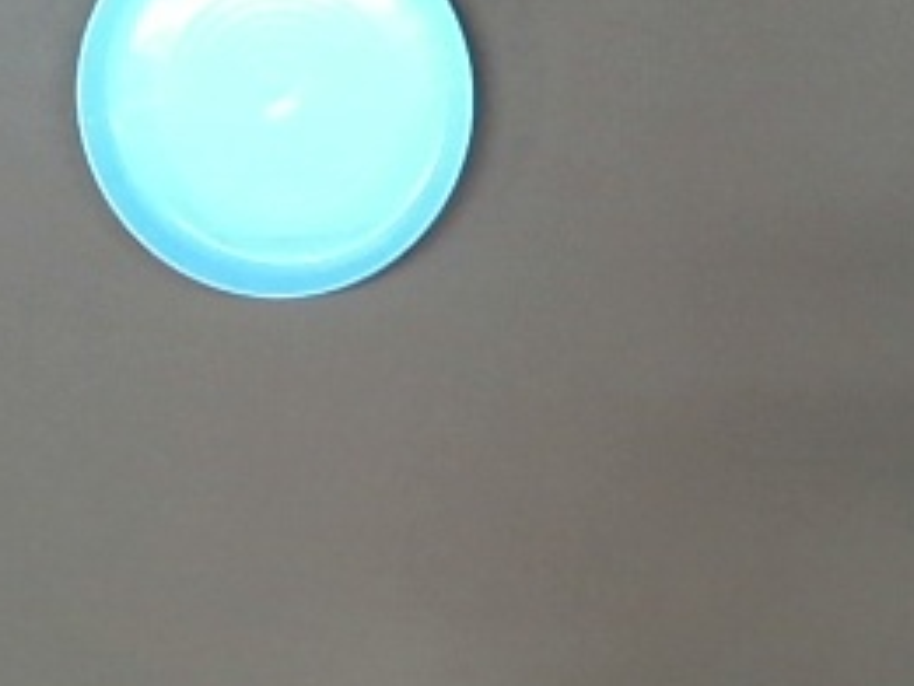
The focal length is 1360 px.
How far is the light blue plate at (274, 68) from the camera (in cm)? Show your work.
Real size ≈ 18.2 cm
Edges: (78, 96), (471, 96)
Size in the image = 471 − 78 = 393 px
Depth = focal length × real size / size in the image = 1360 × 18.2 / 393 = 63.0 cm
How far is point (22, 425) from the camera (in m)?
0.676
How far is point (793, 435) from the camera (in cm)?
65.5
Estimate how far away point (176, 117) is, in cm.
64.0
